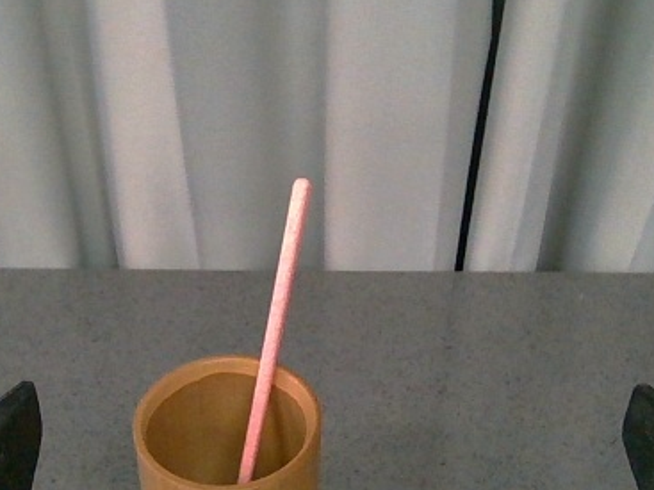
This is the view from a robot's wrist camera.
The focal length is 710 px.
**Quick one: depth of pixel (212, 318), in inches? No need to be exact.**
23 in.

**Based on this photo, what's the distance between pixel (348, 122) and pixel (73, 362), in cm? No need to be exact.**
29 cm.

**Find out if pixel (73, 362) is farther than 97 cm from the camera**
No.

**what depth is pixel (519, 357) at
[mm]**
556 mm.

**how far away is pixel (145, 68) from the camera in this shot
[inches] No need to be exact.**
21 in.

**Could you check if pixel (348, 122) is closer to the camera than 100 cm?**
Yes.

